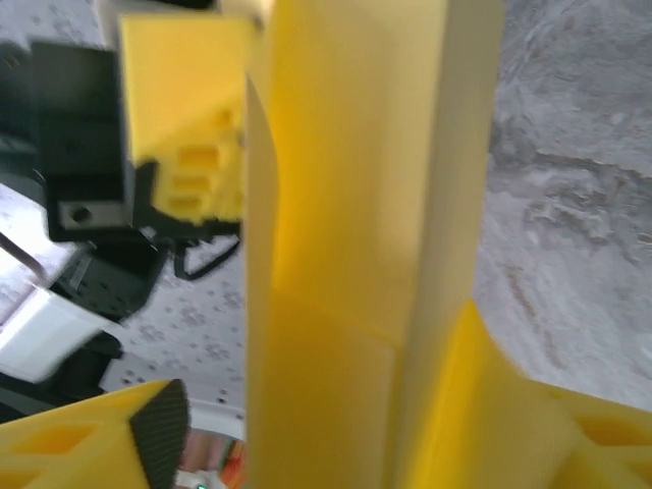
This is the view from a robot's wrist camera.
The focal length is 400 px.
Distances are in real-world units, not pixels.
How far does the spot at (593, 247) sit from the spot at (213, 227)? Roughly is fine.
About 29 cm.

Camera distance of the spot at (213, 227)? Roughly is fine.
About 14 cm.

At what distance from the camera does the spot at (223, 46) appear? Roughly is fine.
About 8 cm.

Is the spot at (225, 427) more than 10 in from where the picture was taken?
Yes.

